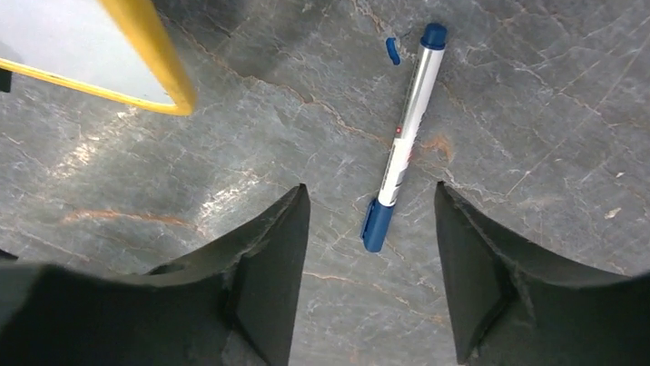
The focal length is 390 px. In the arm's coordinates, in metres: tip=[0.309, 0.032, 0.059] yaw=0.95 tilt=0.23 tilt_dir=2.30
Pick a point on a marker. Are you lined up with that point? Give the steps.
Marker: at (433, 39)
Spot straight below the gripper: (368, 119)
Offset right in the picture ≈ 0.025 m
Offset up in the picture ≈ 0.044 m
Picture right, in the arm's axes = (cos(yaw), sin(yaw)) = (cos(0.95), sin(0.95)) = (0.582, 0.813)
Picture up, in the arm's axes = (-sin(yaw), cos(yaw)) = (-0.813, 0.582)
Move = offset right × picture right + offset up × picture up = 0.025 × (0.582, 0.813) + 0.044 × (-0.813, 0.582) = (-0.021, 0.046) m
Goal = tip + move = (0.309, 0.032) + (-0.021, 0.046) = (0.288, 0.078) m
Length of the move = √((-0.021)² + 0.046²) = 0.051 m
Lined up (within 0.02 m)? 0.051 ≥ 0.02, so no
